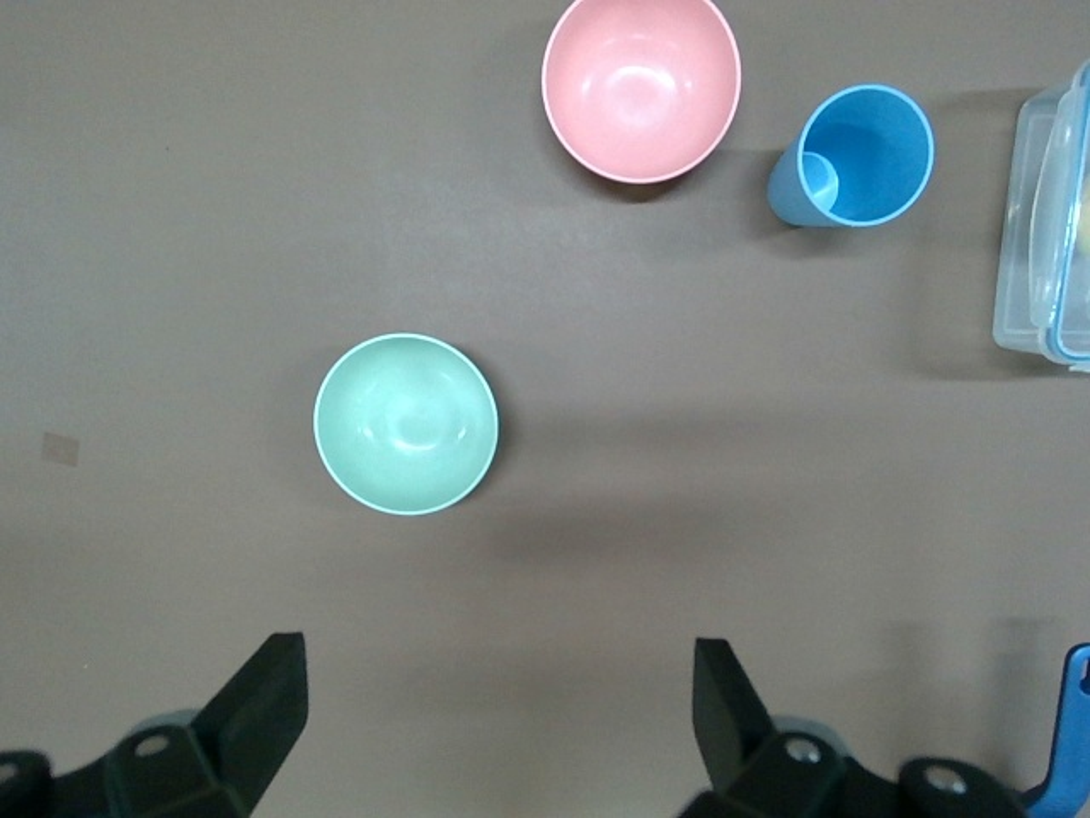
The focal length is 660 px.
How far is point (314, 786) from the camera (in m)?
0.586
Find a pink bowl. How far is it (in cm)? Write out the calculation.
Position in the image: (641, 75)
Edge pixels: (542, 91), (740, 91)
Size in the image = 740 - 542 = 198 px
Physical size ≈ 13.5 cm
Depth = focal length × physical size / size in the image = 660 × 13.5 / 198 = 45.0 cm
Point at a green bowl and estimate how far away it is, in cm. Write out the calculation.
Position in the image: (406, 421)
Edge pixels: (314, 424), (498, 424)
Size in the image = 498 - 314 = 184 px
Physical size ≈ 13.7 cm
Depth = focal length × physical size / size in the image = 660 × 13.7 / 184 = 49.1 cm
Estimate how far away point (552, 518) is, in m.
0.547
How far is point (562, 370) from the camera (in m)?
0.528
